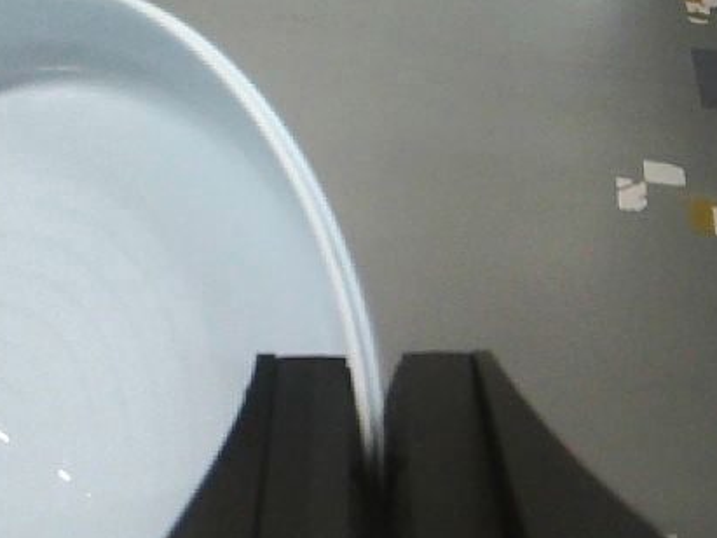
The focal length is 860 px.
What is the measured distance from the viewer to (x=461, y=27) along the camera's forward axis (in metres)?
1.763

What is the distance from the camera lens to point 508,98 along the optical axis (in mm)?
1618

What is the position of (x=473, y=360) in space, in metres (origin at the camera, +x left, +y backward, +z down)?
(-0.014, -0.110, 0.011)

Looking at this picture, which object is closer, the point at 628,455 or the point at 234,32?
the point at 628,455

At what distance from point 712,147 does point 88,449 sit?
147.9 cm

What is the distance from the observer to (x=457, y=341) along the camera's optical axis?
132.2 centimetres

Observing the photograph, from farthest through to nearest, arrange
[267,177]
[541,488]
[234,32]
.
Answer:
[234,32] → [267,177] → [541,488]

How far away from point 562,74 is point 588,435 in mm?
744

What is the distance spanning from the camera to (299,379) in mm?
108

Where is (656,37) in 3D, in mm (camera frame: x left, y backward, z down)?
(-591, -1673, -458)

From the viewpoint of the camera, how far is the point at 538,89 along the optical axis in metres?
1.624

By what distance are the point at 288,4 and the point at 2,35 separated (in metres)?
1.759

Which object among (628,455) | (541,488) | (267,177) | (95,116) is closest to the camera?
(541,488)

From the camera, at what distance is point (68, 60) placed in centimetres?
18.9

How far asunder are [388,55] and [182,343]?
1.627 meters

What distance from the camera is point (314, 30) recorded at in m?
1.818

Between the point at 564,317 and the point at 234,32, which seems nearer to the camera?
the point at 564,317

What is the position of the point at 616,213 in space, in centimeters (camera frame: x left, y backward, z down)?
(-42.8, -142.6, -9.1)

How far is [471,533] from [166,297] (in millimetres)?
109

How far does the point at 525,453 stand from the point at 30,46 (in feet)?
0.475

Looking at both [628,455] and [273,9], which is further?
[273,9]

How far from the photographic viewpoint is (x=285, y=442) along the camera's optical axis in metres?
0.097

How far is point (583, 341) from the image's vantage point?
1.293m
